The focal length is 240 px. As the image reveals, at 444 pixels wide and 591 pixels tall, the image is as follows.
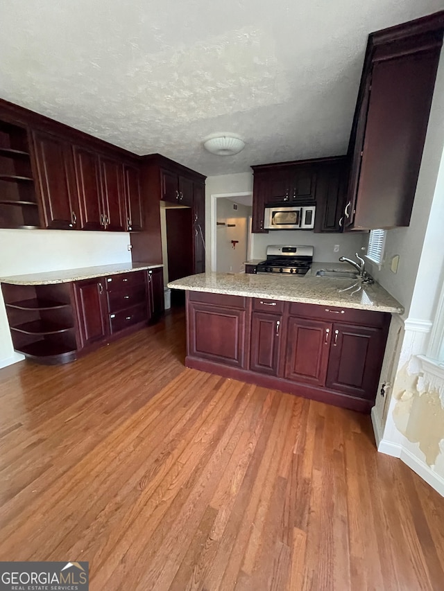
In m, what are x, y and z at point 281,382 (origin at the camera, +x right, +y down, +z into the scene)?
(0.53, 0.79, 2.21)

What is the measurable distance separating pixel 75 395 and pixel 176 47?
2.69 m

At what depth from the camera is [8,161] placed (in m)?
2.46

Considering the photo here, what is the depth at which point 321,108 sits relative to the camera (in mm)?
2193

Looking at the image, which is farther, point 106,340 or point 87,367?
point 106,340

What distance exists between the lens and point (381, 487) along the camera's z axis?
4.52 feet

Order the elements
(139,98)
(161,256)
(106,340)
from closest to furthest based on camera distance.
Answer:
(139,98) → (106,340) → (161,256)

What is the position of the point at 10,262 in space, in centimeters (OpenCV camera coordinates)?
(-228, -36, 265)

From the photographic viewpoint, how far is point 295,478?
143 centimetres

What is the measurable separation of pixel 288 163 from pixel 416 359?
10.8 ft

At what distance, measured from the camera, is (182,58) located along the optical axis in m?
1.58

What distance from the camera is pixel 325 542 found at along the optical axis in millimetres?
1132

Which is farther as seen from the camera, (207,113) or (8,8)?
(207,113)

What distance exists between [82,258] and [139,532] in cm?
314

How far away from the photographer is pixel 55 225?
8.79 ft

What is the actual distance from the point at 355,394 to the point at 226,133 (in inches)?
114

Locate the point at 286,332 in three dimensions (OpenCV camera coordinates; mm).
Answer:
(555, 314, 2094)

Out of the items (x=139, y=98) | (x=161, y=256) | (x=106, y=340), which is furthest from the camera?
(x=161, y=256)

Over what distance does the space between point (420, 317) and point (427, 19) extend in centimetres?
156

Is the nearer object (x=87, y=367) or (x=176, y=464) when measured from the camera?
(x=176, y=464)

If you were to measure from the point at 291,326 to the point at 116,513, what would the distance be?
64.0 inches

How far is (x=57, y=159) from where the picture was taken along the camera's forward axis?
2645 millimetres

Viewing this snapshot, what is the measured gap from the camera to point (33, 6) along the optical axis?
1.23m
